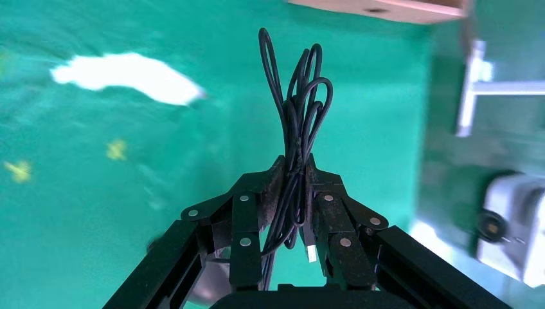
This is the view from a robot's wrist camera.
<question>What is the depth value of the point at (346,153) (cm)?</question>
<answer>31.0 cm</answer>
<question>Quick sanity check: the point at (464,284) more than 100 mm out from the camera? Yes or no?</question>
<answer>no</answer>
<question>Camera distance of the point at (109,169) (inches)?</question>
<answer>8.7 in</answer>
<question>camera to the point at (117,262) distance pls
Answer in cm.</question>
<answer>23.9 cm</answer>
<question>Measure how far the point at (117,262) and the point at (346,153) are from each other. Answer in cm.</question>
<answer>24.5 cm</answer>
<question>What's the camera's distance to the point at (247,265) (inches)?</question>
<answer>3.0 in</answer>
